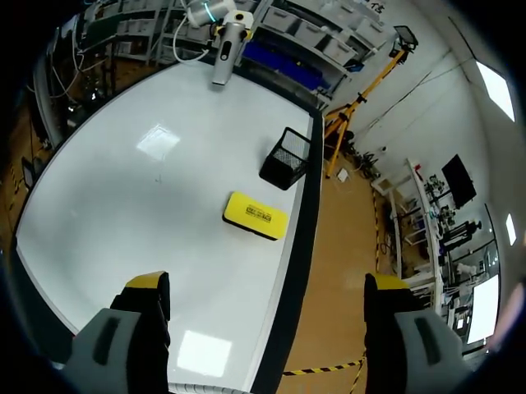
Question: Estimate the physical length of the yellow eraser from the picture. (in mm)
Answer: about 110 mm

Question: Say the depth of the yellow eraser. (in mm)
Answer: about 288 mm

